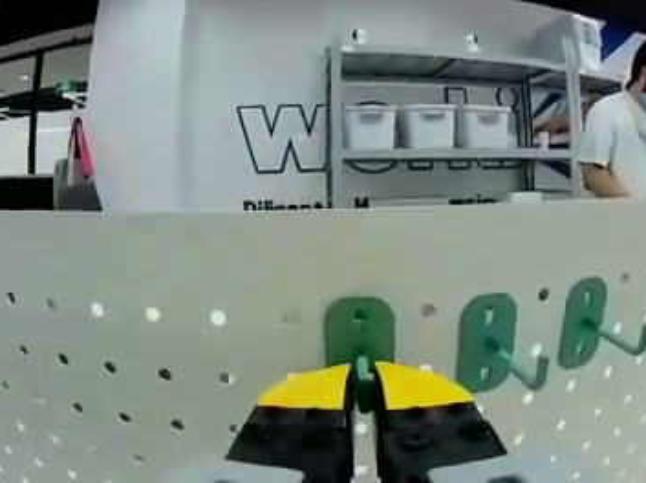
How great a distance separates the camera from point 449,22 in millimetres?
2413

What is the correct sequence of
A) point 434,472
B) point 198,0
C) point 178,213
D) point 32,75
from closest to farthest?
point 434,472
point 178,213
point 198,0
point 32,75

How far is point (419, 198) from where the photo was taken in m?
2.555

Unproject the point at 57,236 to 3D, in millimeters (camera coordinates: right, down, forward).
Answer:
(-107, 2, 129)

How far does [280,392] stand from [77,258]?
3.77 inches

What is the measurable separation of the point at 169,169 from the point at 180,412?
2317mm

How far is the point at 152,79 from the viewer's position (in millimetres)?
2126

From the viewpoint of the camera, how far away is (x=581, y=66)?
6.349 feet

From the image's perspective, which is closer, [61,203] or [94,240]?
[94,240]

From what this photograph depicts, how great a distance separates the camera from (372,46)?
1845 millimetres

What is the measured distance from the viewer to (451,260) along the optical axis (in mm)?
136

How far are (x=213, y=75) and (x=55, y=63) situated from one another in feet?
5.958

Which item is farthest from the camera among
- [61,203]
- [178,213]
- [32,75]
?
[32,75]

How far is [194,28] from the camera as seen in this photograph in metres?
2.299

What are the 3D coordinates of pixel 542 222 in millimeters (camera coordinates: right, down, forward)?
(86, -5, 136)

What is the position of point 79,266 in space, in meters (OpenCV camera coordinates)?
(-0.096, 0.013, 0.131)

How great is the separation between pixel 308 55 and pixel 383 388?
264.5 centimetres

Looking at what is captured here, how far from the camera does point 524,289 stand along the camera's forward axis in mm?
140

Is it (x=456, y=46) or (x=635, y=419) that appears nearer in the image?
(x=635, y=419)

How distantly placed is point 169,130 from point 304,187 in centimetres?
95.8

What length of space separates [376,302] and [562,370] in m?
0.101

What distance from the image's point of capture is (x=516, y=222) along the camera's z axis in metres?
0.135

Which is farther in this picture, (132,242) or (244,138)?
(244,138)
